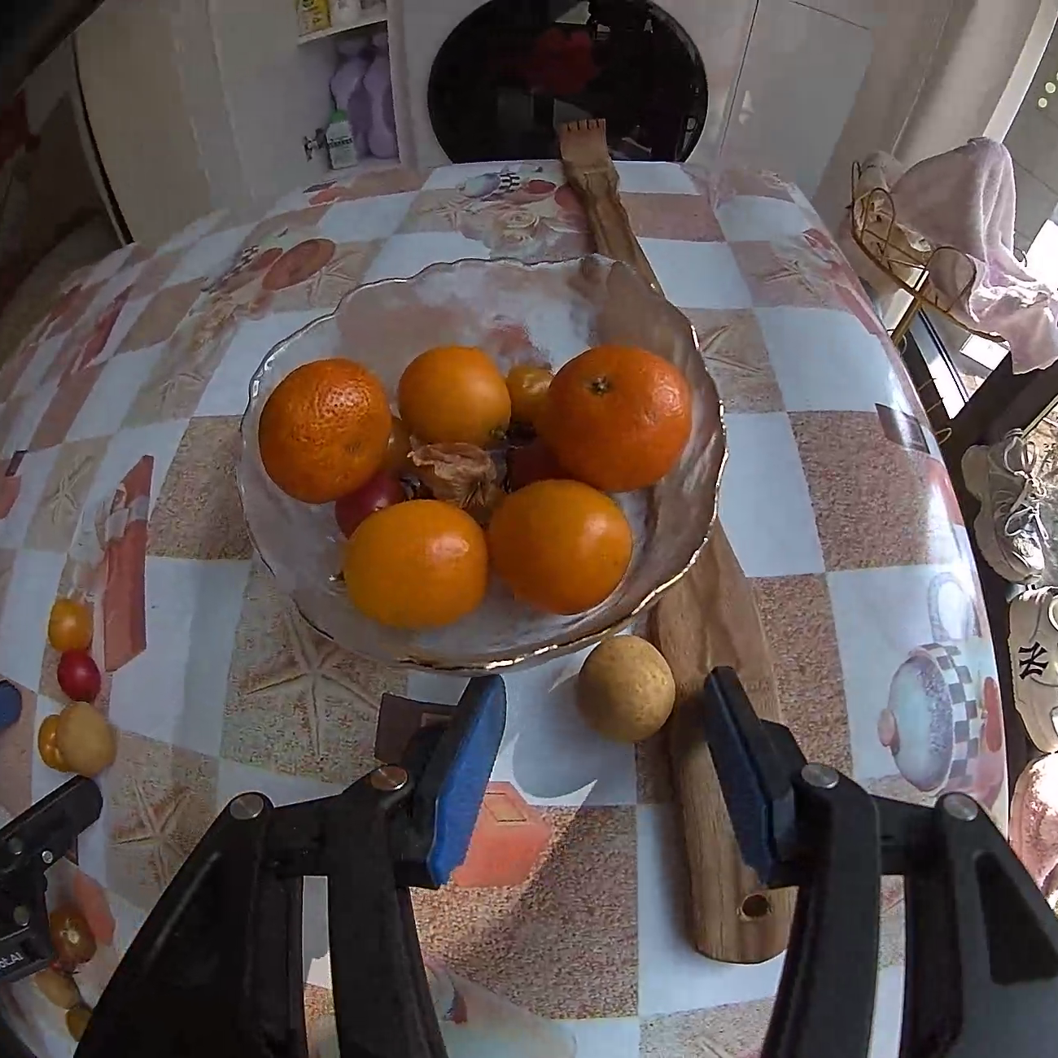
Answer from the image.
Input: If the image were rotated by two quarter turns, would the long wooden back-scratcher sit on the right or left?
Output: Left
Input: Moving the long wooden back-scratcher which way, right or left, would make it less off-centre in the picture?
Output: Left
